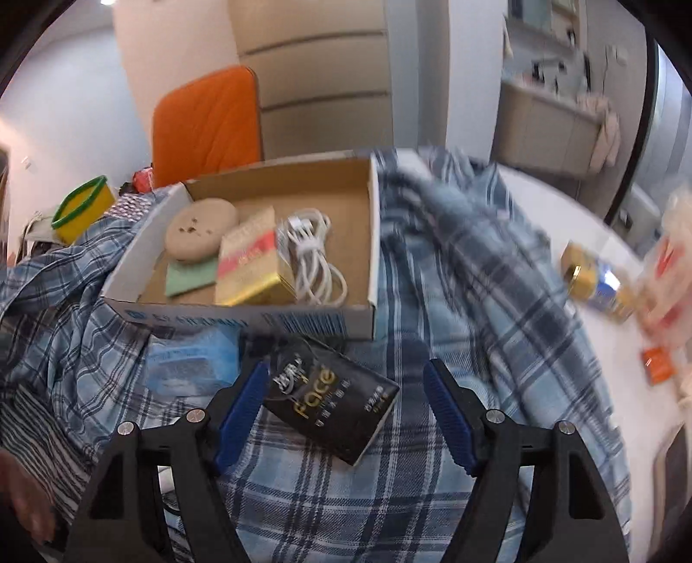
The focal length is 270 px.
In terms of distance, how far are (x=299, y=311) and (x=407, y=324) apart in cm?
6.9

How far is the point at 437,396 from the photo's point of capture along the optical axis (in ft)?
0.309

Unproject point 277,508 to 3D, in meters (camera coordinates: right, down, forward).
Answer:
(-0.037, 0.117, 0.104)

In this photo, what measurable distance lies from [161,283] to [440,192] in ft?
0.913

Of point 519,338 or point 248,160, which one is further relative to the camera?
point 248,160

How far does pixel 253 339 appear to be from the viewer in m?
0.175

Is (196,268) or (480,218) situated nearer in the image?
(480,218)

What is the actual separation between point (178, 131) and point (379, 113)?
705 millimetres

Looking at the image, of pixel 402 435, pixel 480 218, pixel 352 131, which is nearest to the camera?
pixel 402 435

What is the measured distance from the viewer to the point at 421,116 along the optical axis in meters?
1.193

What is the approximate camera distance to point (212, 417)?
0.069 m

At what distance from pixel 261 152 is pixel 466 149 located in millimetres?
987

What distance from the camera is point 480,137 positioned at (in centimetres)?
91.7

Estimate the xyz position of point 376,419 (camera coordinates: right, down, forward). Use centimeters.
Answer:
(1.4, 5.8, 11.1)

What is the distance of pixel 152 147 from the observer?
0.444 meters

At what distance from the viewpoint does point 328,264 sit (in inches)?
7.80

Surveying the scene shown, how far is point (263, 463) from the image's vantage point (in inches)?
4.87
